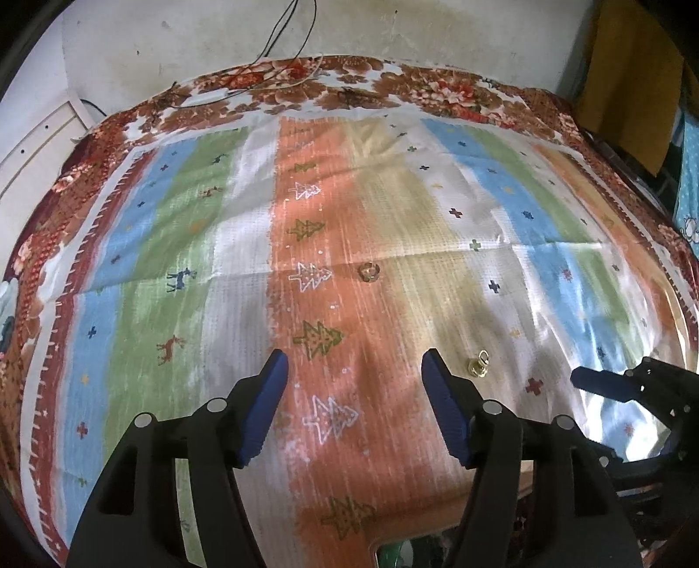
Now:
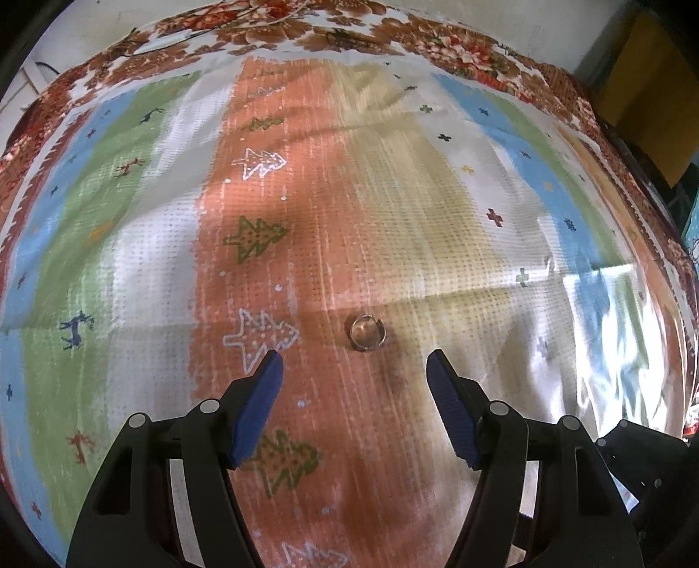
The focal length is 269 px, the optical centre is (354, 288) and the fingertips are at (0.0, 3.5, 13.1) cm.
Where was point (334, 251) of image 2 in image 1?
[350, 233]
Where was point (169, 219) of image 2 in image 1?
[253, 219]
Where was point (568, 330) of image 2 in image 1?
[519, 278]
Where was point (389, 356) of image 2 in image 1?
[383, 284]
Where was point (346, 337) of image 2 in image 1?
[358, 275]
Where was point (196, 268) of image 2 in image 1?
[271, 244]
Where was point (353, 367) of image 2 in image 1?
[362, 289]
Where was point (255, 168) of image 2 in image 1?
[302, 193]
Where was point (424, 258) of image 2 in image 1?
[403, 235]
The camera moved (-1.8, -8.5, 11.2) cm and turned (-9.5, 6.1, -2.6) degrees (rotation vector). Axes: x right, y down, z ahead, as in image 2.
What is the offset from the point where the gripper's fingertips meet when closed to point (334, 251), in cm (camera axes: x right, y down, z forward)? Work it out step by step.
Same point in image 1: (350, 233)
Lens distortion: small
Corrected for the turn = (350, 233) rotated by (9.5, -6.1, 2.6) degrees = (324, 183)
Parallax in y = 183 - 251 = -68 px
Pixels from centre = 183 - 288 = -105 px
Depth = (focal length * move down - pixels from centre * move ahead) / parallax = (269 * (-8.5) - (-105) * 11.2) / (-68) = (-2286.5 - (-1176)) / (-68) = -1110.5 / (-68) = 16.3 cm
Right of the camera = (x - centre x) * depth / focal length = (334 - 354) * 16.3 / 269 = -1.2 cm
Down from the camera = (y - centre y) * depth / focal length = (251 - 288) * 16.3 / 269 = -2.2 cm
From the fingertips = (right, down, depth) - fingertips = (-1.2, -2.2, 16.3) - (0.0, 3.5, 13.1) = (-1.2, -5.7, 3.2) cm
Between the fingers? no
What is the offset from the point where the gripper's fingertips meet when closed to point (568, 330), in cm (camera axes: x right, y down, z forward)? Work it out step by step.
Same point in image 1: (519, 278)
Lens distortion: too large to triangulate
Estimated depth: about 17.3 cm
Right of the camera: about 18.2 cm
Down from the camera: about 3.6 cm
From the fingertips = (right, down, depth) - fingertips = (18.2, 3.6, 17.3) - (0.0, 3.5, 13.1) = (18.2, 0.1, 4.2) cm
Between the fingers? no
